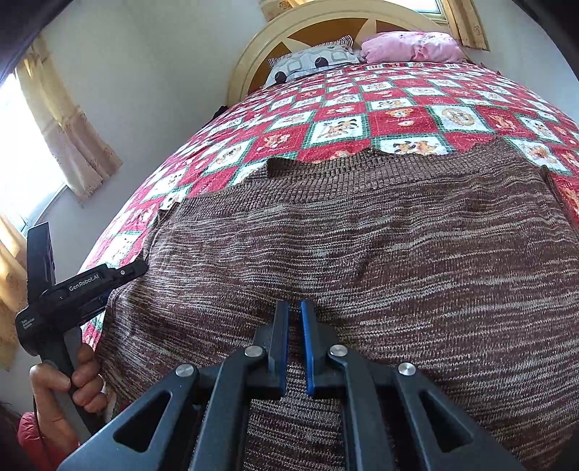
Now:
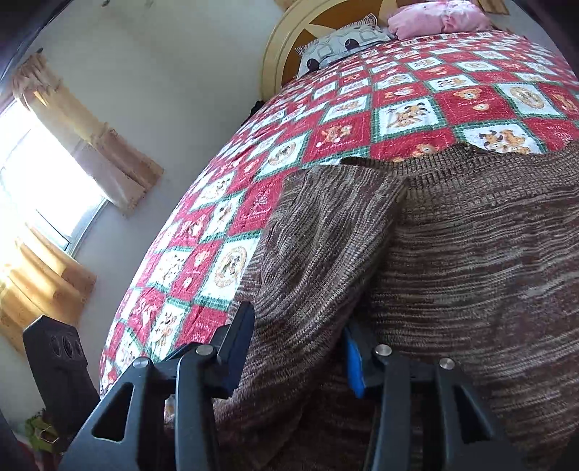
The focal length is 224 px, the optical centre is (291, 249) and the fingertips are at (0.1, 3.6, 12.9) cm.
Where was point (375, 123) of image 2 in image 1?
[309, 134]
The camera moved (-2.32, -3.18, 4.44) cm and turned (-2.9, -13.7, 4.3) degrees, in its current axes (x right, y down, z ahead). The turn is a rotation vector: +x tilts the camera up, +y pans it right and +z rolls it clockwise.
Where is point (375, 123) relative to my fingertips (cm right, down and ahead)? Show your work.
Match in image 1: (309, 134)
Lens distortion: too large to triangulate
Estimated depth ≈ 23.3 cm
Right of the camera ≈ 10.5 cm
Down from the camera ≈ -15.7 cm
Offset = (right, down, depth) - fingertips = (10.5, -15.7, 23.3) - (0.1, 3.6, 12.9) = (10.4, -19.3, 10.4) cm
Would closing now pinch that exact spot? no
